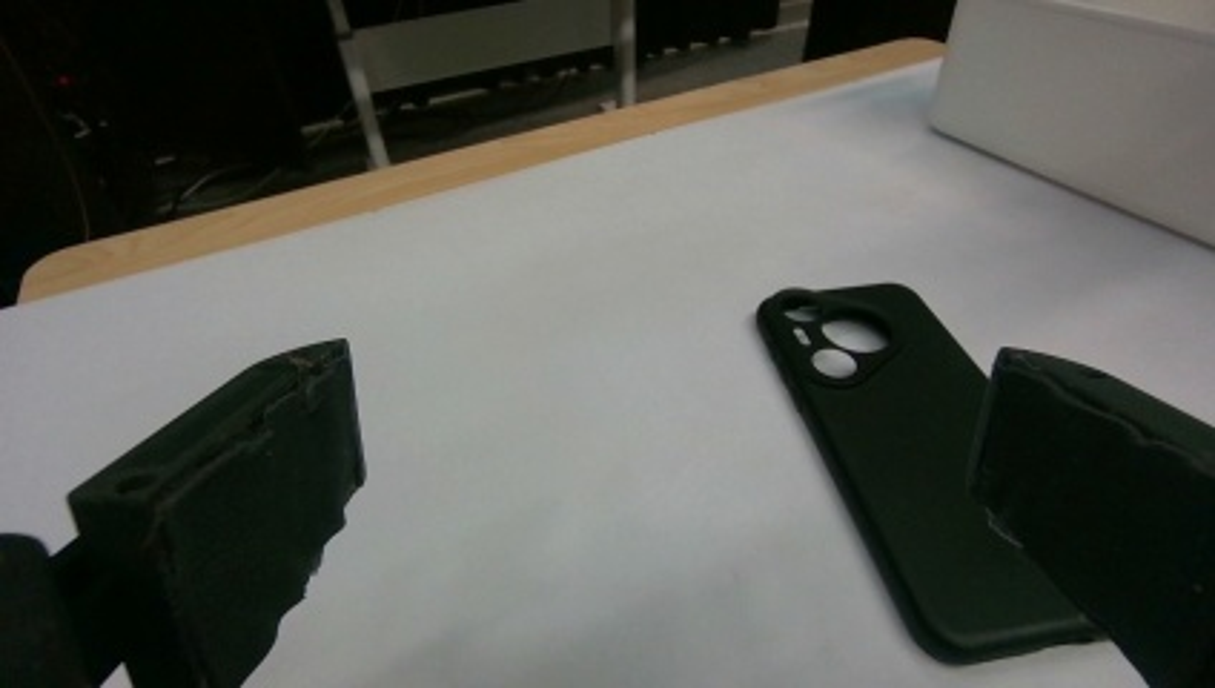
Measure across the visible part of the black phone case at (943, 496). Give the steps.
True size ≈ 15.4 cm
Edge pixels: (840, 291), (1021, 652)
Apparent size = √((1021 - 840)² + (652 - 291)²) = 404 px
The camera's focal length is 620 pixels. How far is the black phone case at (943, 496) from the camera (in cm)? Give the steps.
Distance from the camera = focal length · true size / apparent size = 620 · 15.4 / 404 = 23.6 cm
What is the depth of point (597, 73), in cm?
225.5
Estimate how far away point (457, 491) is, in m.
0.222
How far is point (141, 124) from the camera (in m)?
1.635
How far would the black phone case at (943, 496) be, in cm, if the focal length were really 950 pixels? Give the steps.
Distance from the camera = focal length · true size / apparent size = 950 · 15.4 / 404 = 36.2 cm
